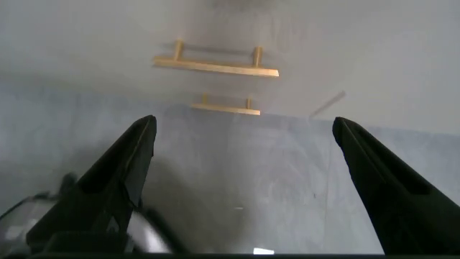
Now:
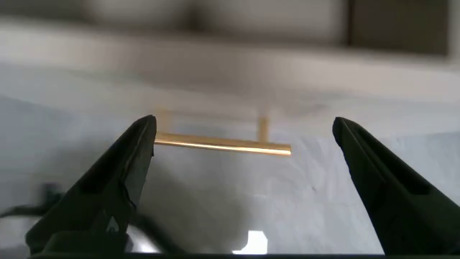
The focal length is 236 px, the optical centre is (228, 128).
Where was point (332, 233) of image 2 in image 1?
[333, 240]
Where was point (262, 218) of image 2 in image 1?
[264, 223]
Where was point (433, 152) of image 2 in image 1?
[434, 162]
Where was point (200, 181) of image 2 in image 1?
[205, 184]
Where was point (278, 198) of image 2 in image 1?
[280, 203]
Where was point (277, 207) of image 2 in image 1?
[278, 212]
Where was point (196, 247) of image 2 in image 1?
[199, 248]
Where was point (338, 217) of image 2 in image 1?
[339, 224]
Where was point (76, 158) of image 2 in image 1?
[92, 158]
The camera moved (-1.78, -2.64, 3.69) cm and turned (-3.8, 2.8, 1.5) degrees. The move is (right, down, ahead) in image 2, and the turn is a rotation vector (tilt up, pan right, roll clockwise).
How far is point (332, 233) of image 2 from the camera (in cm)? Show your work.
In image 1: (333, 240)
Lens distortion: small
Without the rotation = (333, 240) rotated by (3.8, -2.8, -1.5) degrees = (319, 217)
Disparity in y = 217 - 233 = -16 px
Pixels from centre = 217 - 128 = 89 px
Depth = (focal length * move down - pixels from centre * move ahead) / disparity = (236 * (-2.64) - 89 * 3.69) / (-16) = (-623.04 - 328.41) / (-16) = -951.45 / (-16) = 59.5 cm
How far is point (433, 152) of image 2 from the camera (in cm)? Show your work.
In image 1: (434, 162)
Lens distortion: small
Without the rotation = (434, 162) rotated by (3.8, -2.8, -1.5) degrees = (414, 140)
Disparity in x = 414 - 433 = -19 px
Pixels from centre = 414 - 228 = 186 px
Depth = (focal length * move right - pixels from centre * move ahead) / disparity = (236 * (-1.78) - 186 * 3.69) / (-19) = (-420.08 - 686.34) / (-19) = -1106.42 / (-19) = 58.2 cm
